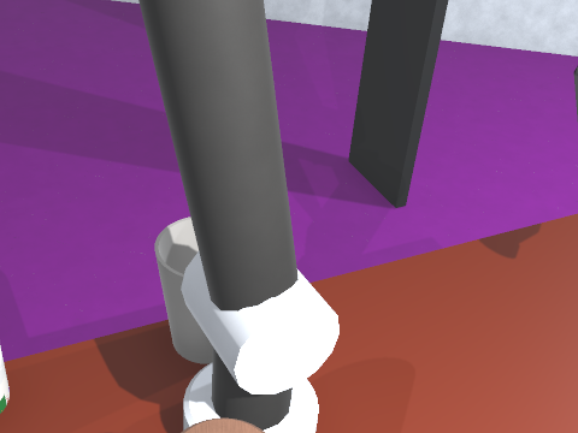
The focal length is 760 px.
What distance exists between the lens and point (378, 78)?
2061 millimetres

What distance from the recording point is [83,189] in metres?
2.076

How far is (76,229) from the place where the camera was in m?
1.928

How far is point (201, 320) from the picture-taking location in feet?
1.638

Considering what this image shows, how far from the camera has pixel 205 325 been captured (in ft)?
1.625

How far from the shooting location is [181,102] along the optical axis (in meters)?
0.376

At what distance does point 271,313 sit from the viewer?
458mm
